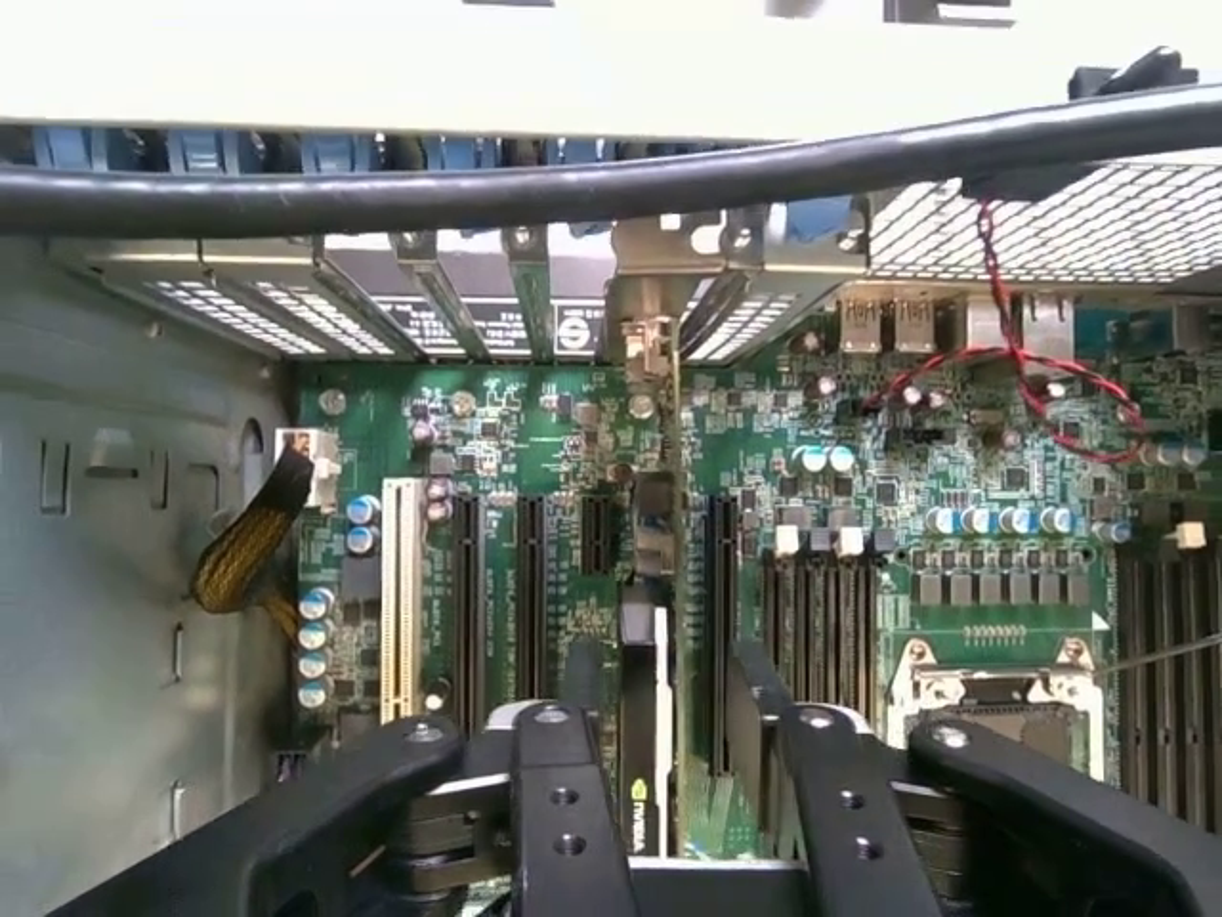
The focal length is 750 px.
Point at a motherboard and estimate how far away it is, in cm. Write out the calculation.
Pixel: (923, 558)
Edge pixels: (300, 588), (1203, 581)
Size in pixels = sqrt((1203 - 300)^2 + (588 - 581)^2) = 903 px
Actual size ≈ 30.2 cm
Depth = focal length * actual size / size in pixels = 750 * 30.2 / 903 = 25.1 cm
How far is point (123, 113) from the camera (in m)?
0.092
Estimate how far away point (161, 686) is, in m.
0.176
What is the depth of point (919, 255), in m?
0.197
